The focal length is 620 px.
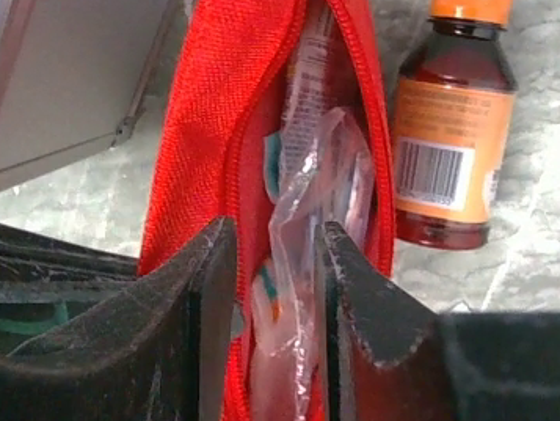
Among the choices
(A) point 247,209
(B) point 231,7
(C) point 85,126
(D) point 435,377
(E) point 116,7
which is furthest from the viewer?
(C) point 85,126

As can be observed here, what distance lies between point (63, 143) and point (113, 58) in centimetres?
3.7

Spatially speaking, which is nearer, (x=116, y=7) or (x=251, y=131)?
(x=251, y=131)

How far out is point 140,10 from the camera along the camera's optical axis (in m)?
0.230

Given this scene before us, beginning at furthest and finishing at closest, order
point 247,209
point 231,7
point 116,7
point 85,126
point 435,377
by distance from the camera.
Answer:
1. point 85,126
2. point 116,7
3. point 247,209
4. point 231,7
5. point 435,377

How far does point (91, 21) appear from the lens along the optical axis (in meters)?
0.198

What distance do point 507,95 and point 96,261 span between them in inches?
5.83

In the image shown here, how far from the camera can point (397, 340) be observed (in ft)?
0.254

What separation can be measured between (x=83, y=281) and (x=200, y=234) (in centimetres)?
3.0

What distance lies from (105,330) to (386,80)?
0.195 metres

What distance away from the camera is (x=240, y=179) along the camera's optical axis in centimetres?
16.4

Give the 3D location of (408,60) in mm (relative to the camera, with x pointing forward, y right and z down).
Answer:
(225, 48, -56)

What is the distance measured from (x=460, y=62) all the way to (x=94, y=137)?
0.473ft

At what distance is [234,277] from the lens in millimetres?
158

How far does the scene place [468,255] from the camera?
0.879 ft

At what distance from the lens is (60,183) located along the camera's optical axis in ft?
0.971

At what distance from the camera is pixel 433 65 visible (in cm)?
21.5

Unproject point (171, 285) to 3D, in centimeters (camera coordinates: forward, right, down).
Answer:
(10.4, -1.8, 1.2)

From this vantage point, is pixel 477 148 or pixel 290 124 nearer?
pixel 290 124

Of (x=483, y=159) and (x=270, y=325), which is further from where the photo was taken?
(x=483, y=159)

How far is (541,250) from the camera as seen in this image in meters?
0.262

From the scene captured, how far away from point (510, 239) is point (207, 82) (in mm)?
168

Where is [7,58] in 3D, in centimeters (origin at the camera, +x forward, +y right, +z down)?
(16.2, -7.2, -4.0)
